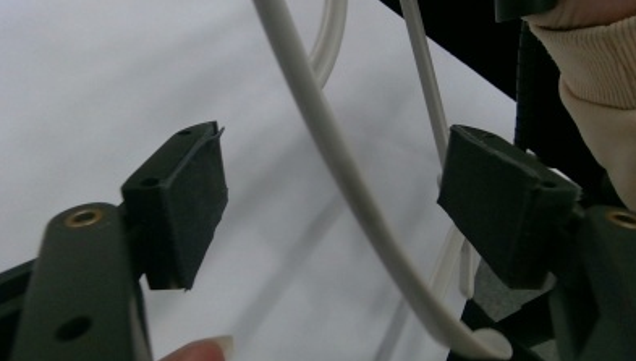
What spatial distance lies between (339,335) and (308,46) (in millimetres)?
276

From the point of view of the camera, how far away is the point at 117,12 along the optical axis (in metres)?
0.287

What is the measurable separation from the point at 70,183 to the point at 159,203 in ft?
0.565

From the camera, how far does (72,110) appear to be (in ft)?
0.749

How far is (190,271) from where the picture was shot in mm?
86

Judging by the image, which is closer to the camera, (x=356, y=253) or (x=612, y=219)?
(x=612, y=219)

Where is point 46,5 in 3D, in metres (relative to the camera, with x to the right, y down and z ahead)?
(-0.208, -0.134, 0.265)

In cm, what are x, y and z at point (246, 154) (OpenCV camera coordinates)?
(-5.3, -1.9, 26.2)

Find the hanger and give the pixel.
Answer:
(327,140)

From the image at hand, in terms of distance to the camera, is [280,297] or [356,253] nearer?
[280,297]

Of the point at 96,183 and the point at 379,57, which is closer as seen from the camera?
the point at 96,183

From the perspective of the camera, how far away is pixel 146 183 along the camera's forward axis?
0.254 ft

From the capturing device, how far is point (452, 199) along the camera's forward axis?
111mm

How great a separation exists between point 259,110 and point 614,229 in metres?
0.254

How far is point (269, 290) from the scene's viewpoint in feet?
0.711

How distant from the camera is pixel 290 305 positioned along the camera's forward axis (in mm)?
217

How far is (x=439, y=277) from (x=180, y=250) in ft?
0.756

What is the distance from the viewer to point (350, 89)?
348mm
